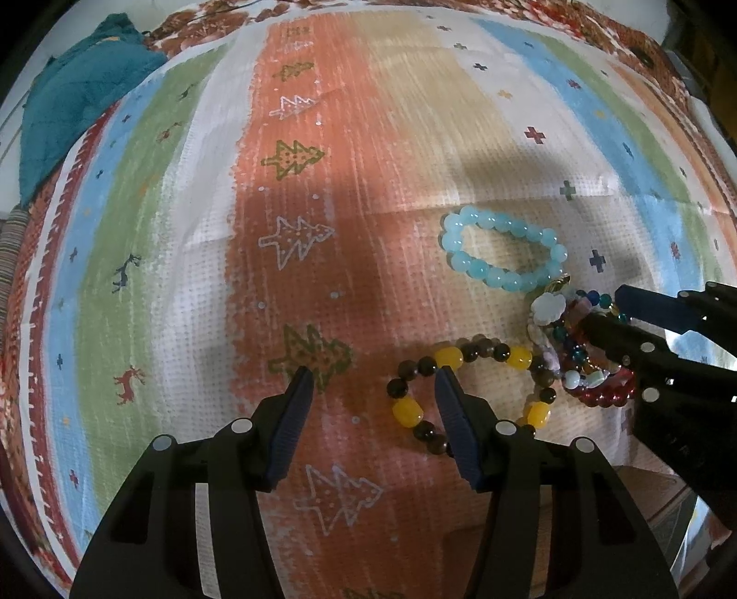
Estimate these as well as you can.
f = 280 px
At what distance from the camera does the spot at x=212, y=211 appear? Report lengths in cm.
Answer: 15.6 centimetres
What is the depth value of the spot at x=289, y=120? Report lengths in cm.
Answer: 17.8 centimetres
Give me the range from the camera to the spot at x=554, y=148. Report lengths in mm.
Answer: 169 millimetres
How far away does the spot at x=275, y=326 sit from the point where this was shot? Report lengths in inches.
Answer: 5.3 inches
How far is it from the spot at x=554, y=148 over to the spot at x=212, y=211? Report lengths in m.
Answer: 0.259 metres
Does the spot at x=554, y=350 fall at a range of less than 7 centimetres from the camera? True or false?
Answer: False
